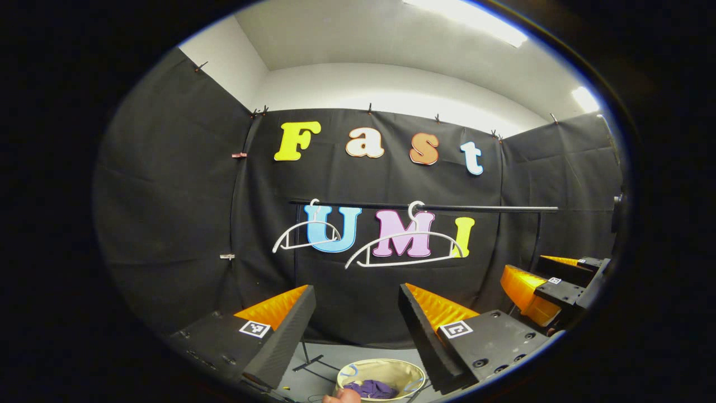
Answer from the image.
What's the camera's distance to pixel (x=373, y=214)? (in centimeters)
I'd say 94 cm.

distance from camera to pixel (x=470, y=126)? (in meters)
Pixel (x=470, y=126) sits about 1.01 m away.

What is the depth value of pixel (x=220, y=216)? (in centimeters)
The depth is 88 cm.

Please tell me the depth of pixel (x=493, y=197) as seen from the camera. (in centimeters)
It's about 90 cm away.

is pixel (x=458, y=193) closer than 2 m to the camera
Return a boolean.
True

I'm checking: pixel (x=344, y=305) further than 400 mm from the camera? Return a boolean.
True

